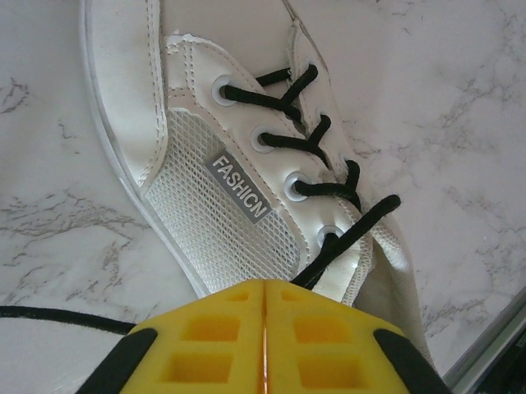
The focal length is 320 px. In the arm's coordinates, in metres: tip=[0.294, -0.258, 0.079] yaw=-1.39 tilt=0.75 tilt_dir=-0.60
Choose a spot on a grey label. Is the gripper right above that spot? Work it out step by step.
Grey label: at (240, 187)
Spot straight below the gripper: (231, 278)
Error right in the image: about -0.001 m
Error up in the image: about 0.032 m
Image right, in the arm's axes = (cos(yaw), sin(yaw)) = (cos(-1.39), sin(-1.39)) = (0.180, -0.984)
Image up, in the arm's axes = (-sin(yaw), cos(yaw)) = (0.984, 0.180)
Move = error right * image right + error up * image up = -0.001 * (0.180, -0.984) + 0.032 * (0.984, 0.180) = (0.031, 0.007) m
Goal = tip + move = (0.294, -0.258) + (0.031, 0.007) = (0.325, -0.251) m
Distance to move = sqrt(0.031^2 + 0.007^2) = 0.032 m
Lined up (within 0.02 m)? 0.032 >= 0.02, so no
